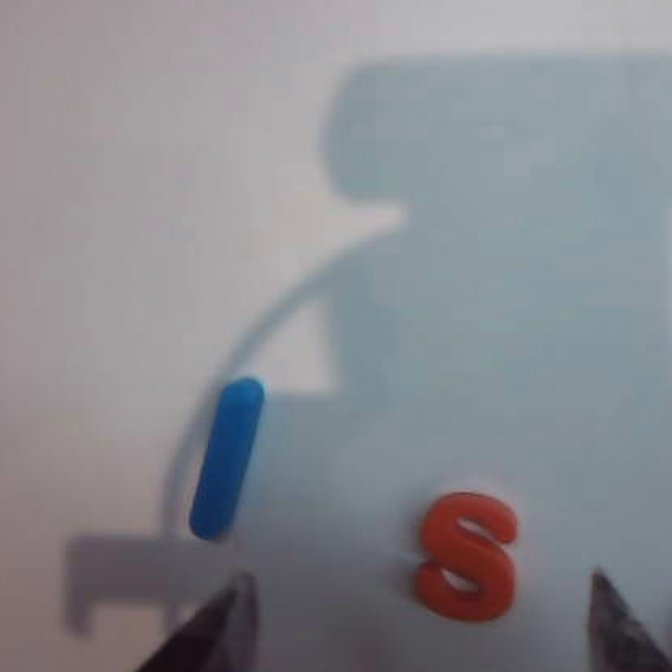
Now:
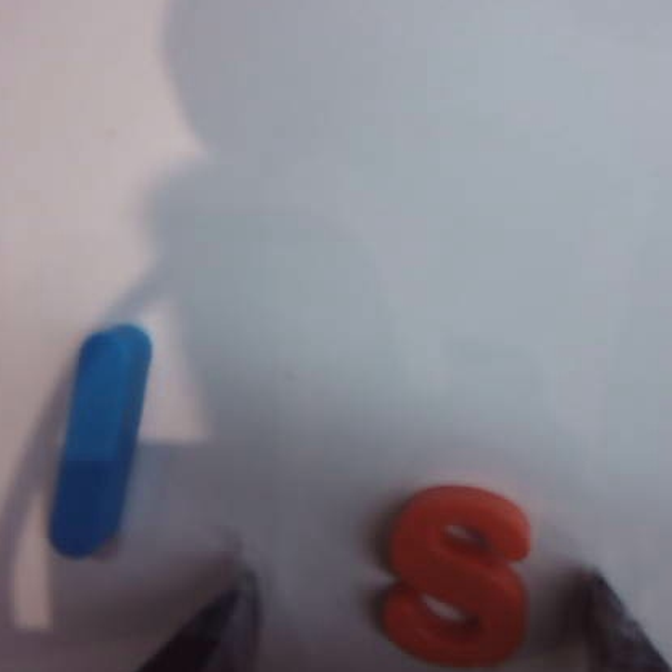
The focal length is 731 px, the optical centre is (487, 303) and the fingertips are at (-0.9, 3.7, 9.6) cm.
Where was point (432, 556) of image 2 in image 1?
[450, 542]
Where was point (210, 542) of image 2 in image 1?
[296, 532]
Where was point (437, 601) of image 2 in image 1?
[454, 575]
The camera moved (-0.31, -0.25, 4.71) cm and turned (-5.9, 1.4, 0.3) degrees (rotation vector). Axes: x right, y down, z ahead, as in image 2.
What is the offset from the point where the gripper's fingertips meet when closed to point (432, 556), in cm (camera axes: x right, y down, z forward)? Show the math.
In image 1: (450, 542)
Lens distortion: small
Without the rotation = (450, 542) rotated by (5.9, -1.4, -0.3) degrees = (434, 462)
Parallax in y = 462 - 556 = -94 px
Pixels from centre = 462 - 303 = 159 px
Depth = (focal length · move down - pixels from centre · move ahead) / parallax = (731 · (-0.25) - 159 · 4.71) / (-94) = (-182.75 - 748.89) / (-94) = -931.64 / (-94) = 9.9 cm
Right of the camera = (x - centre x) · depth / focal length = (432 - 487) · 9.9 / 731 = -0.7 cm
Down from the camera = (y - centre y) · depth / focal length = (556 - 303) · 9.9 / 731 = 3.4 cm
From the fingertips = (right, down, depth) - fingertips = (-0.7, 3.4, 9.9) - (-0.9, 3.7, 9.6) = (0.2, -0.3, 0.3) cm
If I closed now, would that point be between the fingertips? yes
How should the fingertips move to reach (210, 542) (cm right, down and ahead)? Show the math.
In image 1: (296, 532)
Lens distortion: small
Without the rotation = (296, 532) rotated by (5.9, -1.4, -0.3) degrees = (283, 454)
Parallax in y = 454 - 542 = -88 px
Pixels from centre = 454 - 303 = 151 px
Depth = (focal length · move down - pixels from centre · move ahead) / parallax = (731 · (-0.25) - 151 · 4.71) / (-88) = (-182.75 - 711.21) / (-88) = -893.96 / (-88) = 10.2 cm
Right of the camera = (x - centre x) · depth / focal length = (210 - 487) · 10.2 / 731 = -3.9 cm
Down from the camera = (y - centre y) · depth / focal length = (542 - 303) · 10.2 / 731 = 3.3 cm
From the fingertips = (right, down, depth) - fingertips = (-3.9, 3.3, 10.2) - (-0.9, 3.7, 9.6) = (-3.0, -0.4, 0.6) cm
If I closed now, would that point be between the fingertips? maybe
